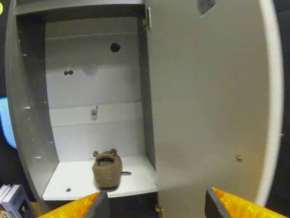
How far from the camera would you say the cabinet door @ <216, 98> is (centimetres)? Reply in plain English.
It's 22.3 cm away.
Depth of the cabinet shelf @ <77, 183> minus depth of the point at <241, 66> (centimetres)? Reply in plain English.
About 39.3 cm.
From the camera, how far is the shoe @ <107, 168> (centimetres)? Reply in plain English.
Approximately 54.1 cm.
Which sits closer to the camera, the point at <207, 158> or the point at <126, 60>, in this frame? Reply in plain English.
Pretty sure it's the point at <207, 158>.
